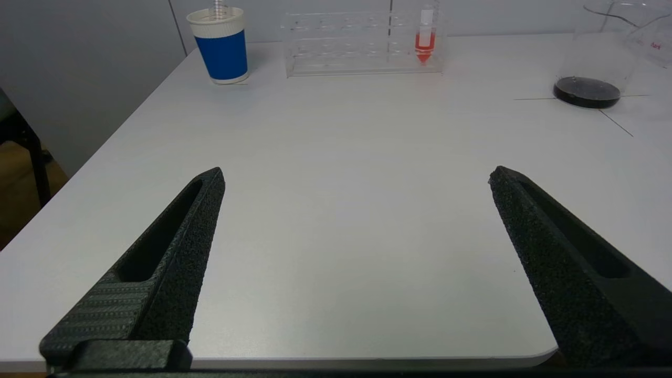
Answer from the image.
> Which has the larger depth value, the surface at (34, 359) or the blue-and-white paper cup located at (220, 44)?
The blue-and-white paper cup located at (220, 44).
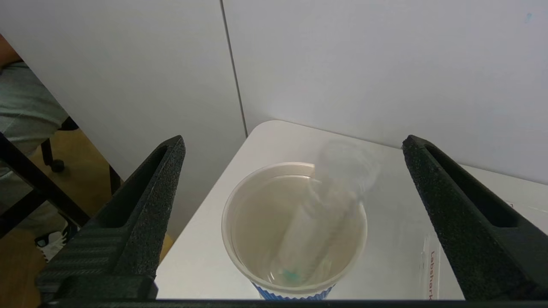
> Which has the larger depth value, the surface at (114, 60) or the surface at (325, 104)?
The surface at (114, 60).
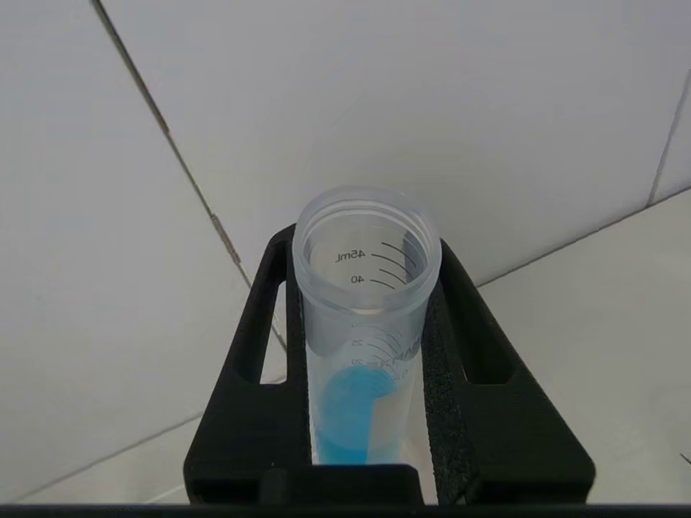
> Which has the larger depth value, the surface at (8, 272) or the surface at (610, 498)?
The surface at (610, 498).
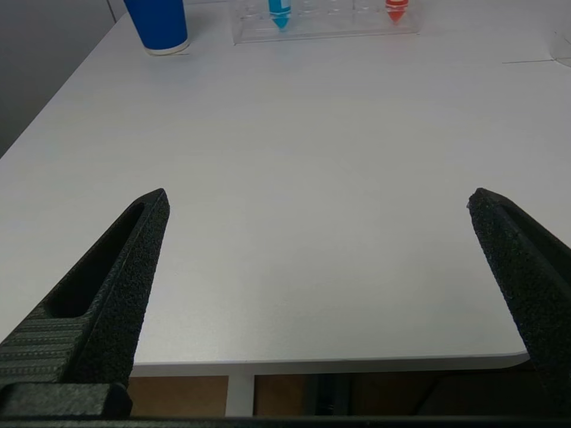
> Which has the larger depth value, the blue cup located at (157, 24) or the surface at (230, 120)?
The blue cup located at (157, 24).
